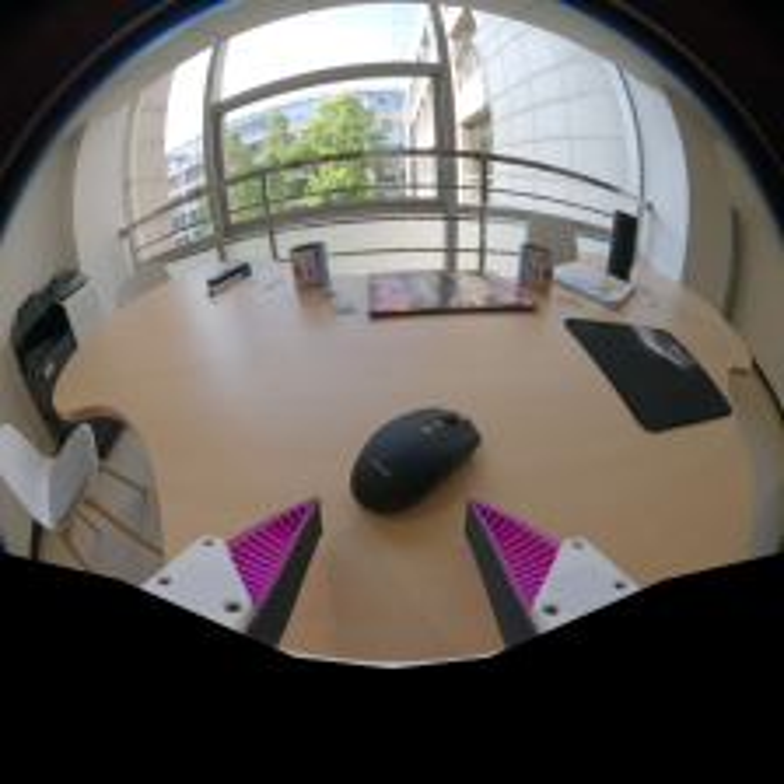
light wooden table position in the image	(281, 369)
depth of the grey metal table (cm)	Not in view.
